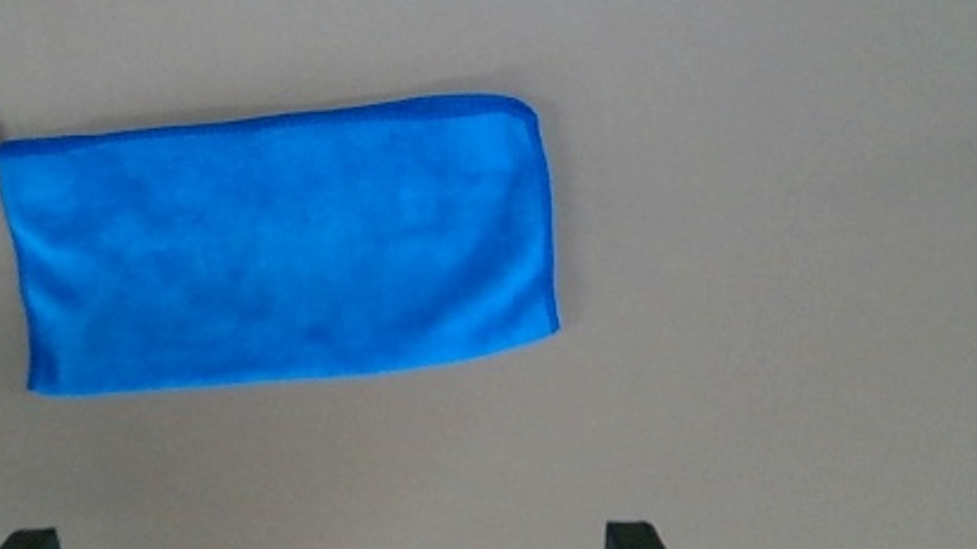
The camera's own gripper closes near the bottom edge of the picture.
Q1. How far apart are the fingertips and the cloth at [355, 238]? Answer in meters.
A1. It measures 0.341m.

